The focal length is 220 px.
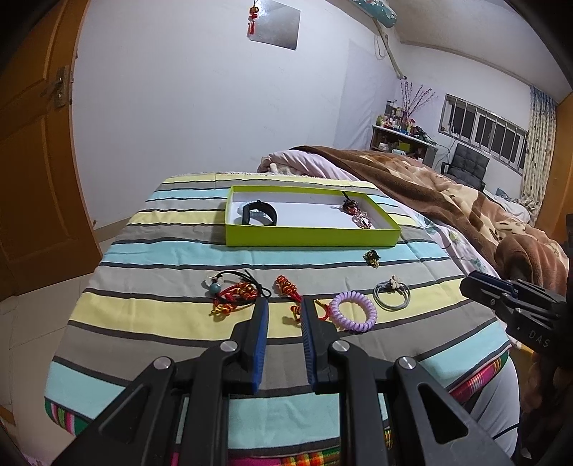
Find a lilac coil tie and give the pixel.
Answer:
(353, 312)

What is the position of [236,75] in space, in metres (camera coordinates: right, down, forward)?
(-0.294, -1.070, 1.044)

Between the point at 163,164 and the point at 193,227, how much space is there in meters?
1.08

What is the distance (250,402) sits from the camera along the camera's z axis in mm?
137

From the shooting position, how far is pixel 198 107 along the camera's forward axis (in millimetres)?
1048

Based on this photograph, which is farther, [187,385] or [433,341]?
[433,341]

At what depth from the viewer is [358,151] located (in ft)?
3.37

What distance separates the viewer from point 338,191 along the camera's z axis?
17.14 inches

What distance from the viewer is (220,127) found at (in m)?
1.21

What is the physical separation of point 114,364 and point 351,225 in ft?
1.30

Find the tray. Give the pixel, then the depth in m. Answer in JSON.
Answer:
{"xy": [312, 237], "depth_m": 0.305}

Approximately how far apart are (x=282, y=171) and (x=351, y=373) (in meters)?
0.82

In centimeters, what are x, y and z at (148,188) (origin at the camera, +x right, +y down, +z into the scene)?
(-82.1, -35.3, 112.8)

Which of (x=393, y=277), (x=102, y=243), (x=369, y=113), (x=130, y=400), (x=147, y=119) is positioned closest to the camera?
(x=130, y=400)

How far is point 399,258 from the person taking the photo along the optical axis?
1.039 feet

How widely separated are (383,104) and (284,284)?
2745mm

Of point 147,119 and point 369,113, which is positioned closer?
point 147,119

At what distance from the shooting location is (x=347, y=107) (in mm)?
1745

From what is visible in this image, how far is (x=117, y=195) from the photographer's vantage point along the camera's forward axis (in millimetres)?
1011

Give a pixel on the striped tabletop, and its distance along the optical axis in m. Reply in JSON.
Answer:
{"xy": [150, 315], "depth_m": 0.187}

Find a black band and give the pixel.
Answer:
(260, 214)
